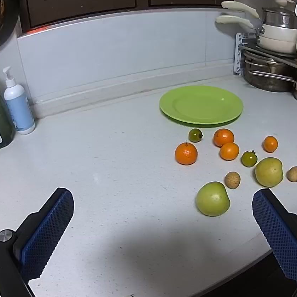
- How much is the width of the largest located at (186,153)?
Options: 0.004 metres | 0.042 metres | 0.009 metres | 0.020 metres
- 0.042 metres
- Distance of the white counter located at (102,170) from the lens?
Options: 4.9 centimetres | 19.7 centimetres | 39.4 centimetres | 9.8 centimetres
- 39.4 centimetres
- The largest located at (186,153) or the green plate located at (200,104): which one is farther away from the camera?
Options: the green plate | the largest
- the green plate
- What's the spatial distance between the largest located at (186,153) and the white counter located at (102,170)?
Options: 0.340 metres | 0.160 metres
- 0.160 metres
